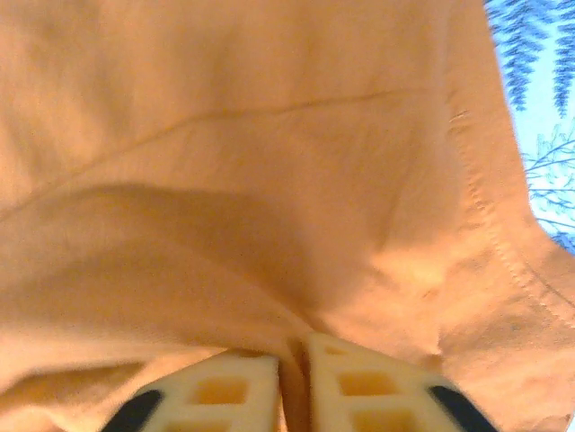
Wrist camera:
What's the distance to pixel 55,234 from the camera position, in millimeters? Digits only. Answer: 102
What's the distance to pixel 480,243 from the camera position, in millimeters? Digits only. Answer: 134
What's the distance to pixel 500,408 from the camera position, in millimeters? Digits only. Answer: 139
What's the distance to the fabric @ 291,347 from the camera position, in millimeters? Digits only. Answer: 84
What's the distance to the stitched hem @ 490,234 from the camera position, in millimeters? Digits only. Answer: 135
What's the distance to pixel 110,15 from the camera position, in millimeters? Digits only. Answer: 105
